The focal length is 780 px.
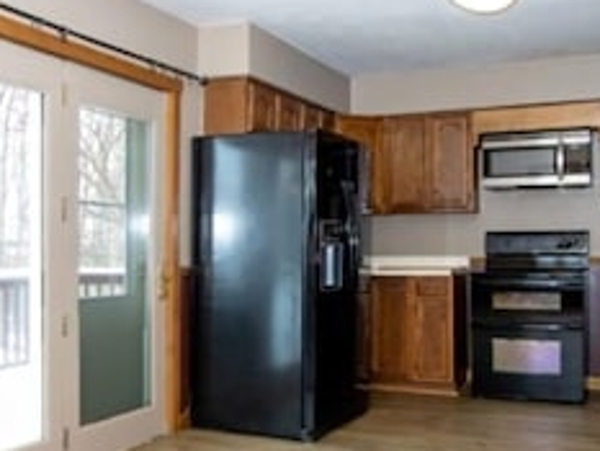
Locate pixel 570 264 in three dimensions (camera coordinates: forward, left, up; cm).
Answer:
(587, -203, -30)

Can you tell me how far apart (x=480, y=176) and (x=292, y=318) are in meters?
2.44

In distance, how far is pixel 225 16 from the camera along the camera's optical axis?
15.7 ft

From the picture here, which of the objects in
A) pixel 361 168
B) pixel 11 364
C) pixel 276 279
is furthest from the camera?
pixel 361 168

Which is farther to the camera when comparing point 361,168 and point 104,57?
point 361,168

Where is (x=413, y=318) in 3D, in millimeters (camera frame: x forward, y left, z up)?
(5985, -869, -719)

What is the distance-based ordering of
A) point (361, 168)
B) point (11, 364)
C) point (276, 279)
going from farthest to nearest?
1. point (361, 168)
2. point (276, 279)
3. point (11, 364)

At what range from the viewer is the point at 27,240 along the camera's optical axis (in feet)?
11.9

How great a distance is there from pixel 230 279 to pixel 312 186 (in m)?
0.74

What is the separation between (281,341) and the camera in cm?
449

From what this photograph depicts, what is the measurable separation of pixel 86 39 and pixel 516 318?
3.44 metres

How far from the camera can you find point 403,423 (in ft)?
15.9

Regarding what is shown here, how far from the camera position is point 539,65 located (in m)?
6.00

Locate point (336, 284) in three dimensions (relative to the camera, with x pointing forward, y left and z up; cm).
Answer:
(476, -22, -37)

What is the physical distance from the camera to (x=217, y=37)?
4925 mm

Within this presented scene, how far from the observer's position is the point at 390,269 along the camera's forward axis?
241 inches

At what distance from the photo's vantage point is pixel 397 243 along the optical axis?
21.7ft

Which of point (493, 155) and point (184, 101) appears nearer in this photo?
point (184, 101)

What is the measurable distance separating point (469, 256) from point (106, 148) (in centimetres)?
329

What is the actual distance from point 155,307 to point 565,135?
3321 millimetres

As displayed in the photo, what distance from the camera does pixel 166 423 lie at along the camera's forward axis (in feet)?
14.9

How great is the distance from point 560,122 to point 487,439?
2.61 metres
